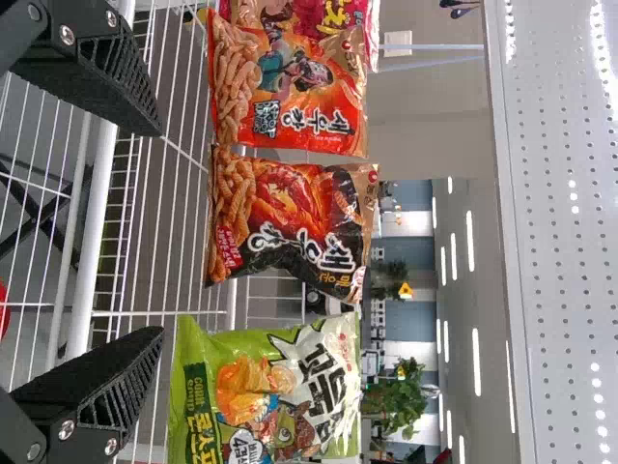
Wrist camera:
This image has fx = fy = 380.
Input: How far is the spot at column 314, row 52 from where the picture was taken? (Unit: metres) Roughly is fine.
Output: It's 0.48 m away.
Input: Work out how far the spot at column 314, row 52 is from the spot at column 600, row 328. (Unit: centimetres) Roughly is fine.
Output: Around 46 cm, point to point.
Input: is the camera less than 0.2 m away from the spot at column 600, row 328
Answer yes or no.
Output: No.
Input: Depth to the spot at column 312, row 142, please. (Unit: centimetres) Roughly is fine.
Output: Around 49 cm.
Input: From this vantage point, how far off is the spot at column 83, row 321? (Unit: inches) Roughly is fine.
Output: About 10 in from the camera.
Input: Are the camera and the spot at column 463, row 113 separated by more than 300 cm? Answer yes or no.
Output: No.
